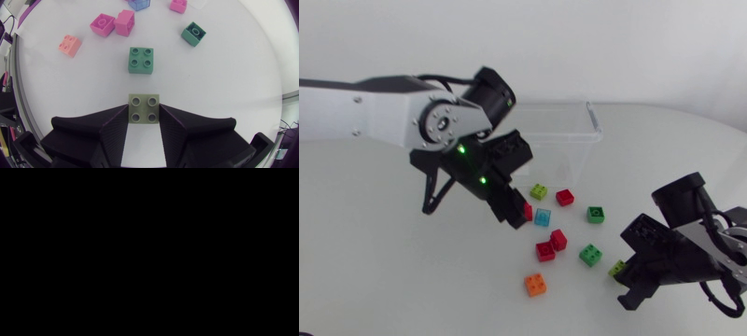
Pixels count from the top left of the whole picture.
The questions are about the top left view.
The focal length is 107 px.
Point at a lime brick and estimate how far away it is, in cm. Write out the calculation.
Pixel: (144, 106)
Opposite edges: (143, 94), (143, 123)
Size in pixels = 123 - 94 = 29 px
Real size ~ 2.9 cm
Depth = focal length * real size / size in pixels = 107 * 2.9 / 29 = 10.7 cm
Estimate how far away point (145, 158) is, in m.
0.121
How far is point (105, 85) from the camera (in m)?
0.142
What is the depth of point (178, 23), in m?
0.174
